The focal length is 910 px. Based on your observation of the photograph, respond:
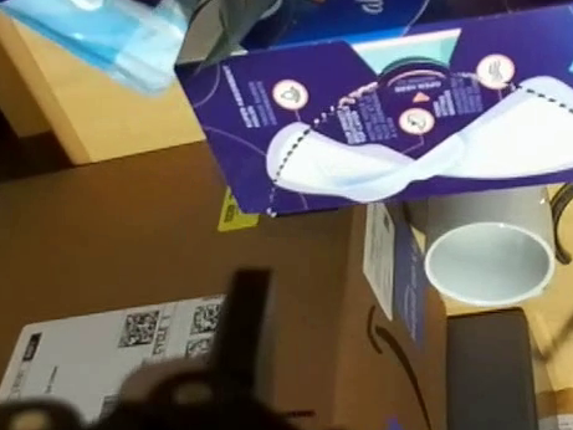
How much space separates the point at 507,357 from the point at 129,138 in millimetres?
315

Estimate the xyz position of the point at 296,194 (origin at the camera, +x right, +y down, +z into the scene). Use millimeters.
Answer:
(5, -10, 435)

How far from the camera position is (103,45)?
550 mm

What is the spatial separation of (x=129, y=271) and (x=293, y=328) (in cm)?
12.5

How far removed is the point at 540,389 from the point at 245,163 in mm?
355

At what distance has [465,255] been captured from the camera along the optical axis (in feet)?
1.814

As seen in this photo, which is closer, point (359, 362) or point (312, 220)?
point (359, 362)

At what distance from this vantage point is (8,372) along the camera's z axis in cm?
52.0

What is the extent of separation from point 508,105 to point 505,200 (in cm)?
15.4

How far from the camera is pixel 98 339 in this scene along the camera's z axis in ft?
1.676

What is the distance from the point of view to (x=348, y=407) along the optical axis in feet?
1.450

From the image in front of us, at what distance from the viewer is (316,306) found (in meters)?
0.472

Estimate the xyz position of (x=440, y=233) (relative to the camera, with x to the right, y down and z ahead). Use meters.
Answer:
(0.091, 0.011, 0.532)

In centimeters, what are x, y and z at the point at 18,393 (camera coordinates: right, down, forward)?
(-14.5, 9.7, 50.7)

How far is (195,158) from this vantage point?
0.601m

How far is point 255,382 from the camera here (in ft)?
0.421

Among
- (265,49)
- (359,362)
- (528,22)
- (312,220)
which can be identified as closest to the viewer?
(528,22)

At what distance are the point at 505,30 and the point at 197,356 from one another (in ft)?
0.764

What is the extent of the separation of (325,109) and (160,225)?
0.203 m

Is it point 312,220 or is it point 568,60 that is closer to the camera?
point 568,60

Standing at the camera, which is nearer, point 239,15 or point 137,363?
point 239,15

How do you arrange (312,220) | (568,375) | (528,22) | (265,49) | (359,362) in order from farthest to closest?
(568,375)
(312,220)
(359,362)
(265,49)
(528,22)

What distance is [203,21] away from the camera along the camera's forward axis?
1.335 feet
